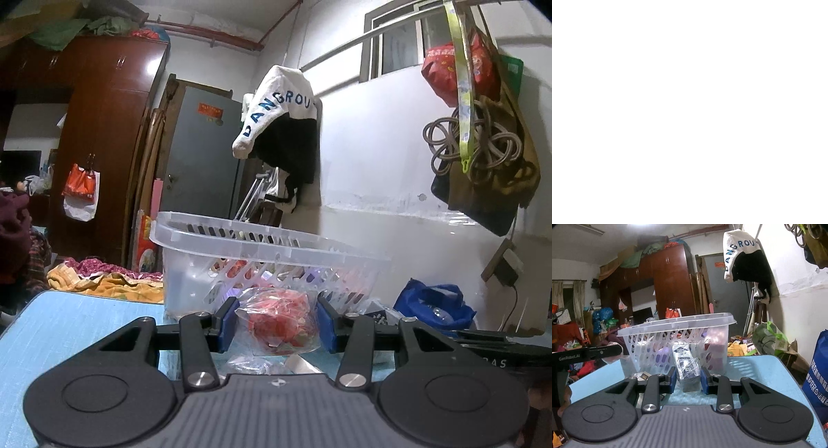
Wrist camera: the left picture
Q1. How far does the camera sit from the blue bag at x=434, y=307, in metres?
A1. Roughly 0.662 metres.

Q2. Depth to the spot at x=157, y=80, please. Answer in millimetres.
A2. 2008 millimetres.

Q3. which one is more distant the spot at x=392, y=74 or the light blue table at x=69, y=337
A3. The spot at x=392, y=74 sits farther back.

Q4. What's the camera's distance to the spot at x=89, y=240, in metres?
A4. It's roughly 1.800 metres from the lens.

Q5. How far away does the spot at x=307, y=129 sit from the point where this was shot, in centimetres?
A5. Roughly 132.9 centimetres from the viewpoint.

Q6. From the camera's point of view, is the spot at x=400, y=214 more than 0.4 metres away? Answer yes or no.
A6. Yes.

